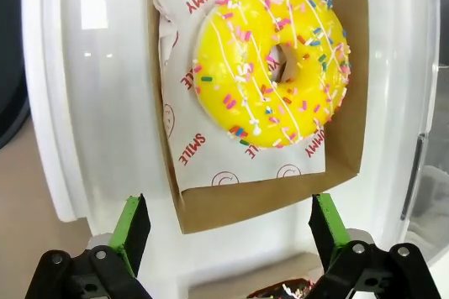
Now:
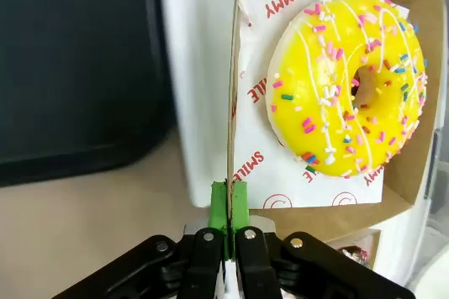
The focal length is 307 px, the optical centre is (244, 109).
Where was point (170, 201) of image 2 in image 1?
[34, 205]
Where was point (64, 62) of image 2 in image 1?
out of view
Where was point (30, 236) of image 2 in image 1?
out of view
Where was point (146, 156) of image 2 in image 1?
[5, 150]
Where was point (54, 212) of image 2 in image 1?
out of view
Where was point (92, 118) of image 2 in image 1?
out of view
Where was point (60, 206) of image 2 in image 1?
out of view
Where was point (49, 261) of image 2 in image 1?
out of view
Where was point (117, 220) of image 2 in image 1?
out of view
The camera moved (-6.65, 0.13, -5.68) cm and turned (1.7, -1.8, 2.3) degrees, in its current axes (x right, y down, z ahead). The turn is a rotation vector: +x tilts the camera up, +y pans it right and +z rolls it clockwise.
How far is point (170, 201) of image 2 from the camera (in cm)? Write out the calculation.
Match in image 1: (34, 205)
Lens distortion: too large to triangulate
Depth by eye ≈ 20.6 cm
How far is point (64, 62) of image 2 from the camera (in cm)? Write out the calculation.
Match in image 1: out of view, so can't triangulate
Depth by eye ≈ 17.7 cm
